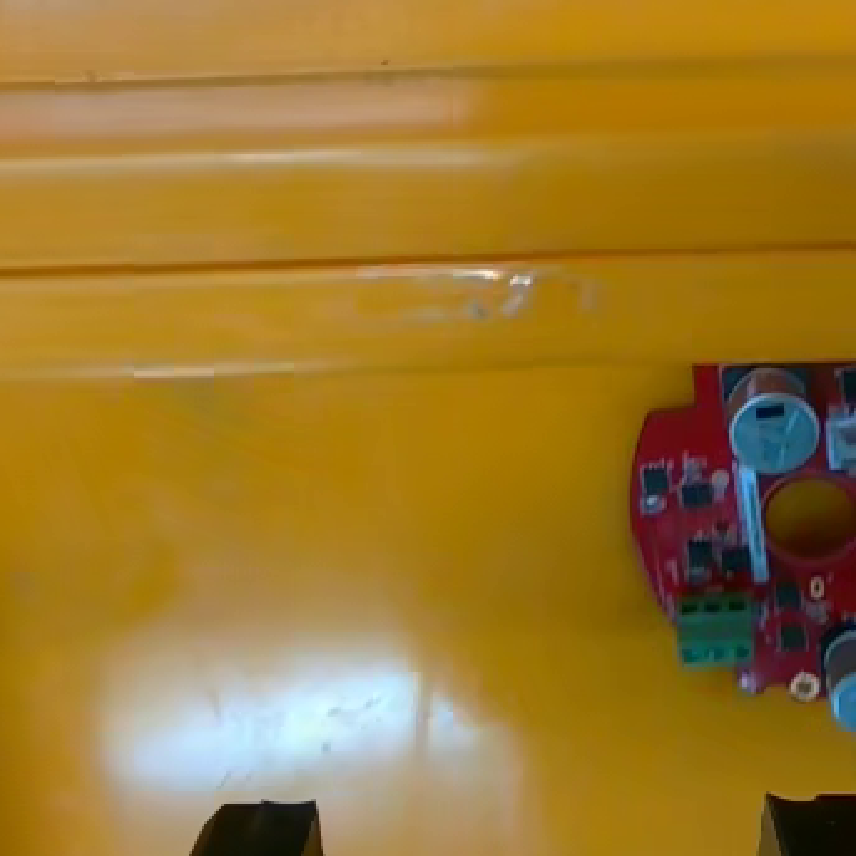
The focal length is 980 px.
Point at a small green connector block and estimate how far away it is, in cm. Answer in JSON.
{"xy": [710, 628], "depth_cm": 20.4}
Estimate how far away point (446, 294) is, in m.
0.13
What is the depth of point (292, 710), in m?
0.22
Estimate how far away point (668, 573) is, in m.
0.21
